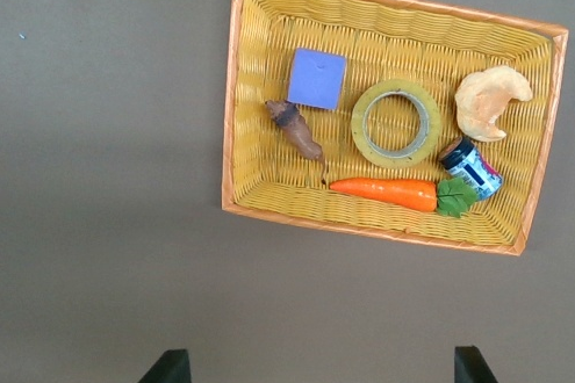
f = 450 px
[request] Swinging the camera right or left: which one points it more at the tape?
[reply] right
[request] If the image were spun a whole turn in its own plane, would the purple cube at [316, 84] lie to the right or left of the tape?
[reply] left
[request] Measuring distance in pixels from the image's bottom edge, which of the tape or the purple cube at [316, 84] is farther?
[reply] the purple cube
